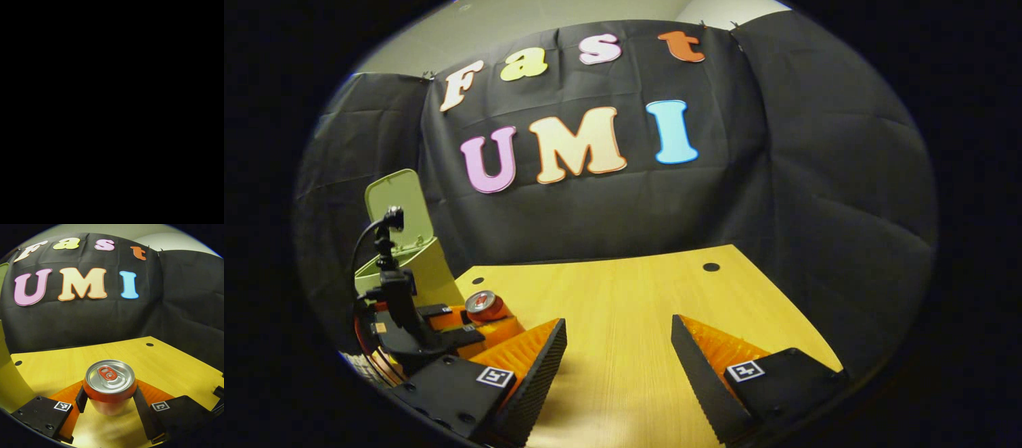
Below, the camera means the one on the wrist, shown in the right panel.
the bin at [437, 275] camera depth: 29.2 centimetres
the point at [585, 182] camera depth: 80.0 centimetres
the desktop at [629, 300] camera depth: 51.6 centimetres
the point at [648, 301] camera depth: 50.3 centimetres
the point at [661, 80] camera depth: 72.6 centimetres
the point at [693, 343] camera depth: 10.3 centimetres
